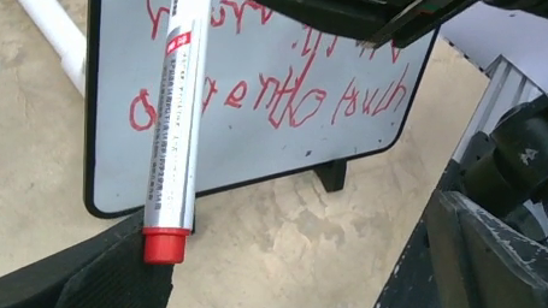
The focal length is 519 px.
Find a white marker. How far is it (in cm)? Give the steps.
Pixel: (181, 88)
Endpoints: (157, 104), (201, 108)
Apparent size = √((201 - 157)² + (108 - 104)²) = 44 px
Actual size ≈ 1.0 cm
Depth = focal length · actual size / apparent size = 519 · 1.0 / 44 = 11.8 cm
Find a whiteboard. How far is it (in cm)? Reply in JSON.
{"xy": [234, 148], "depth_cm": 39.0}
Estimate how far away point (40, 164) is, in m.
0.370
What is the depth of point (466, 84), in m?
0.712
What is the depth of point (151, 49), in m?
0.308
